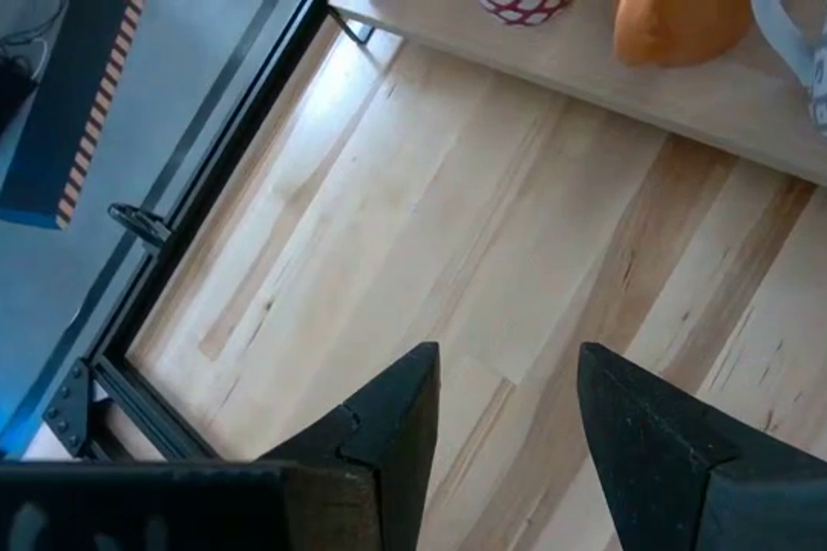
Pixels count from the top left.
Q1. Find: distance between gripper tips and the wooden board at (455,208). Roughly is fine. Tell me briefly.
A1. 26 centimetres away.

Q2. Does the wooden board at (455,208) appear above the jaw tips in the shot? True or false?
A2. True.

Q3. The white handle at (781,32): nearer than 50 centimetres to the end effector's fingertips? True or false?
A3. true

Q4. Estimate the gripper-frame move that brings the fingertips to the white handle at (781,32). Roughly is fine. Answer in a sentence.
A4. It's 12 centimetres right, 8 centimetres up and 14 centimetres forward in the gripper's frame.

